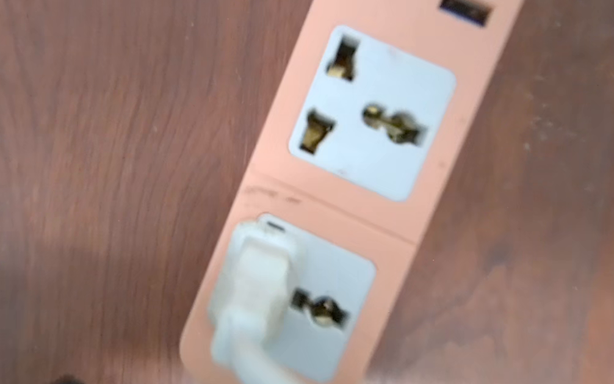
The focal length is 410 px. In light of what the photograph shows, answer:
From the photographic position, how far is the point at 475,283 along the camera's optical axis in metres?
0.144

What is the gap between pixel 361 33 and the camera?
4.02 inches

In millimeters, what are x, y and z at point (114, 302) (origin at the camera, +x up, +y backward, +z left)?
(-36, -140, 68)

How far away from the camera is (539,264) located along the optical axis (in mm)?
145

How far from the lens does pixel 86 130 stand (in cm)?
14.0

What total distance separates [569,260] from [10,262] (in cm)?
19.4

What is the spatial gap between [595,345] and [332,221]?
0.110 meters

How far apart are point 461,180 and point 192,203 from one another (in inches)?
3.65

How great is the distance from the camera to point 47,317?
0.139 m

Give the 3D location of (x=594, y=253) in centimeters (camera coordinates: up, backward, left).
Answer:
(-2.0, -14.5, -9.6)

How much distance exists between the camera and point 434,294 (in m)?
0.144

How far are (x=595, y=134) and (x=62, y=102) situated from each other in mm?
182

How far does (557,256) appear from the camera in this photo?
14.5 cm

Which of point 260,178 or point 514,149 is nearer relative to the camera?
point 260,178

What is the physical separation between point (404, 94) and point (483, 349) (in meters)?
0.092

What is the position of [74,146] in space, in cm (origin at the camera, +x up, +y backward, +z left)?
(1.5, -13.9, 8.2)

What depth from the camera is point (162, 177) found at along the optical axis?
14.0cm

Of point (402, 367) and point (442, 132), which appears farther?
point (402, 367)

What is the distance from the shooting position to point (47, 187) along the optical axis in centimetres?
13.9

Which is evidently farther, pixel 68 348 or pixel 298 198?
pixel 68 348
